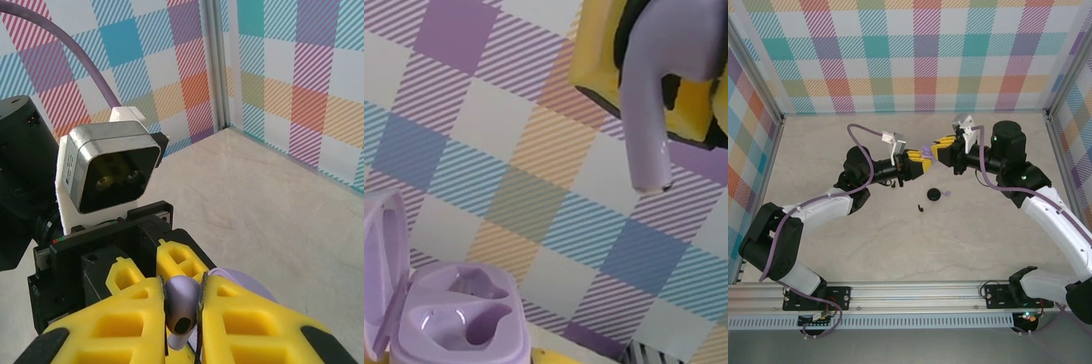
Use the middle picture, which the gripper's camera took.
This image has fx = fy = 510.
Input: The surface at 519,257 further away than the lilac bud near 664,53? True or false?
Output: True
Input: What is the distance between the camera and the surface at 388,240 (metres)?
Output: 0.085
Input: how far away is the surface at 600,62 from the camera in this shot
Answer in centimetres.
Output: 9.2
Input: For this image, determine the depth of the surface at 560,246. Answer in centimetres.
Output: 71.4
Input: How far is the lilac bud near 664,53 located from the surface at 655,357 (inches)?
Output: 28.4
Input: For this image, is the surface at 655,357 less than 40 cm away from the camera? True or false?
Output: False
